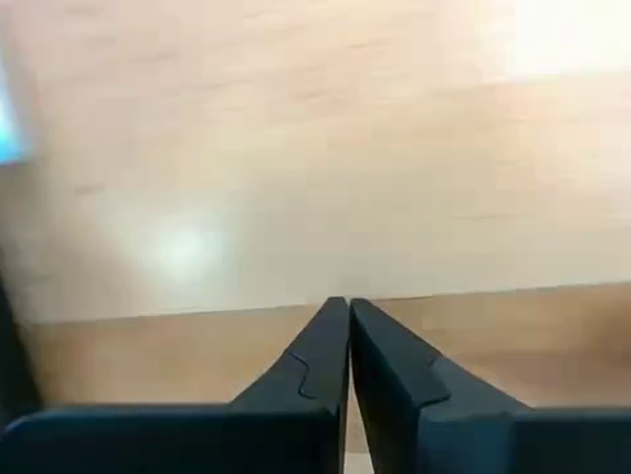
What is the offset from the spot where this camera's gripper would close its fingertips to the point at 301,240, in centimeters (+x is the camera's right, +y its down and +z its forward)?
(-1.2, -1.9, 0.1)

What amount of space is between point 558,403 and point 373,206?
0.219 ft

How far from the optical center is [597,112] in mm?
86

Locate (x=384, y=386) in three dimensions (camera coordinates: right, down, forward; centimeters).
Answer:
(1.2, 2.6, 7.4)

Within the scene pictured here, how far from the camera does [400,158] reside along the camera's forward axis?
9.9cm

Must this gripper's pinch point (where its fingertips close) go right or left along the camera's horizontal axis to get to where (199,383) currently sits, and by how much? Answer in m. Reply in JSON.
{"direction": "left", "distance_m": 0.045}

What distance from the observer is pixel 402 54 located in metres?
0.093

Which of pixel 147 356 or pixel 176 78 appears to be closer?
pixel 176 78

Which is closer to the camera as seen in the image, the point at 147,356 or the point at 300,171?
the point at 300,171

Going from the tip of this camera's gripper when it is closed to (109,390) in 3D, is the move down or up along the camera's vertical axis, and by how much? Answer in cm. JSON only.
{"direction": "down", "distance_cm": 3.2}

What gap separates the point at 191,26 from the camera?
4.05 inches

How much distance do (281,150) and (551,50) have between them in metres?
0.061

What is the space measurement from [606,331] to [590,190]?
0.109 feet

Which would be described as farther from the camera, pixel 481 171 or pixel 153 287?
pixel 153 287

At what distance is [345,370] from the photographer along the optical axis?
7.1 centimetres

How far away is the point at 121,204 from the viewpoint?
0.119 m

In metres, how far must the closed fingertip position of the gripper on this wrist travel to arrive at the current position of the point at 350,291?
0.006

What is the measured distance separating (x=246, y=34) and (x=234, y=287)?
65 mm

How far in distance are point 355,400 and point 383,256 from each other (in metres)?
0.041

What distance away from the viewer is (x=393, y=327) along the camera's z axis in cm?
8.7

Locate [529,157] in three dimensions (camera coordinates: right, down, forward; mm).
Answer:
(46, -17, 92)

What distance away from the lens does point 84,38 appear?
108mm

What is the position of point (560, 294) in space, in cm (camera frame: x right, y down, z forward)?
(5.6, 1.3, 9.7)

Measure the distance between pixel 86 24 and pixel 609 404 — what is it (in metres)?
0.160

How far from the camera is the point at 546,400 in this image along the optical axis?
0.105 m
